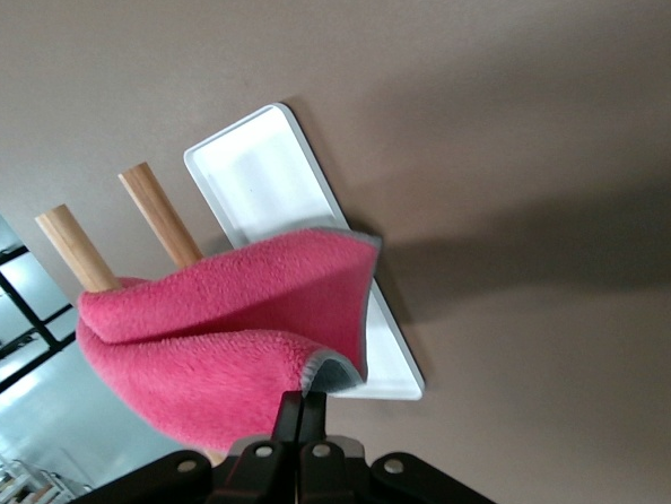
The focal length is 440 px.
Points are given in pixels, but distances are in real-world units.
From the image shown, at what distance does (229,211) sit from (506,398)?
0.241 m

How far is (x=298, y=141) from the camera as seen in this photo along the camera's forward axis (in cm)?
26.4

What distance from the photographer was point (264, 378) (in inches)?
6.84

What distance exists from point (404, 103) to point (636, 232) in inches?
5.09

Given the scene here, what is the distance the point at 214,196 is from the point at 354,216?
117mm

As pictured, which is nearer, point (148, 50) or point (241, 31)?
point (241, 31)

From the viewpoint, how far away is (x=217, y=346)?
18.8cm

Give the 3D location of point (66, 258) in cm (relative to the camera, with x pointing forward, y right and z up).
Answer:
(21.9, -13.6, -0.3)

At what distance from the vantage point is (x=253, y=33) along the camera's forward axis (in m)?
0.250

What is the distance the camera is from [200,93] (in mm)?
290

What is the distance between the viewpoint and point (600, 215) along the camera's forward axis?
213 mm

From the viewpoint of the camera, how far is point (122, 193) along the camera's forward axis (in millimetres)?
392

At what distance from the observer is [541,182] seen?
0.715 ft

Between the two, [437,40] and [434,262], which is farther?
[434,262]

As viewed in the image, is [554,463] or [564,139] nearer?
[564,139]

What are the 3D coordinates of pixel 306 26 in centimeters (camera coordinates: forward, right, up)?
(23.3, -1.5, 12.1)

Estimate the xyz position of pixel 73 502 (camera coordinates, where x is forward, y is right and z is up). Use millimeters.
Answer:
(96, -58, -55)

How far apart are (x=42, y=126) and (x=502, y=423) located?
0.465 metres

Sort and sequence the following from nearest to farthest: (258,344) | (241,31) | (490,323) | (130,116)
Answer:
(258,344) < (241,31) < (490,323) < (130,116)

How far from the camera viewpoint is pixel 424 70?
0.216 metres

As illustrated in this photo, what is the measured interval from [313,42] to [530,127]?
0.121m

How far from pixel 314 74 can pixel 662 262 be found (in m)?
0.202

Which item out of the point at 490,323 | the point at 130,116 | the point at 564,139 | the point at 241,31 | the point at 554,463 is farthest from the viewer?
the point at 130,116
